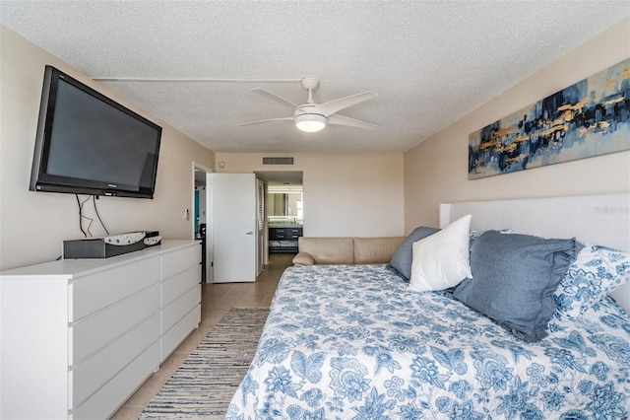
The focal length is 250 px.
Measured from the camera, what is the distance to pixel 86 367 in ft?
4.56

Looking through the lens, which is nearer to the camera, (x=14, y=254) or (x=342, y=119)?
(x=14, y=254)

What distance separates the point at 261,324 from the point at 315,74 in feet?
8.51

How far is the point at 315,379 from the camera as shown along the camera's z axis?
3.37 feet

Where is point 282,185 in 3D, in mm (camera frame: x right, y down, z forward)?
(-1044, -763, 8047)

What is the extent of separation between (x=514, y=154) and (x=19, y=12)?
3469 mm

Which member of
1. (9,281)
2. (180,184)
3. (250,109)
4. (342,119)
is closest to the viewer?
(9,281)

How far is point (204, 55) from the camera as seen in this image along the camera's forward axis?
1.79 m

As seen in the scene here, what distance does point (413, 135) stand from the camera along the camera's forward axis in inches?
148

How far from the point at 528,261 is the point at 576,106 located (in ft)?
3.80

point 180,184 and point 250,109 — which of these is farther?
point 180,184

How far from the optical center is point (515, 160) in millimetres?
2172

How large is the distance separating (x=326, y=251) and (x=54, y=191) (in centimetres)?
309

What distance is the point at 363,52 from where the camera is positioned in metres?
1.75

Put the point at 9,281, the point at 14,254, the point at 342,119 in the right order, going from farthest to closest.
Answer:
the point at 342,119
the point at 14,254
the point at 9,281

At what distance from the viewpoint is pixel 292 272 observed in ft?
8.37

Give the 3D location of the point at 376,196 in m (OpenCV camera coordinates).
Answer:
(1.21, -0.26, 5.01)

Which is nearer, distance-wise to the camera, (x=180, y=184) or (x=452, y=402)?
(x=452, y=402)

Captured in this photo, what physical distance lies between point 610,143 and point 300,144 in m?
3.44

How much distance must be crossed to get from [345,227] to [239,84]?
3.40 m

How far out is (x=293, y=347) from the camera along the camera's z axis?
112 cm

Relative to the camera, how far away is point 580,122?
64.4 inches

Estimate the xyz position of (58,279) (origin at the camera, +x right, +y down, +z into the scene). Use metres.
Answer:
(-1.31, 0.35, 1.30)
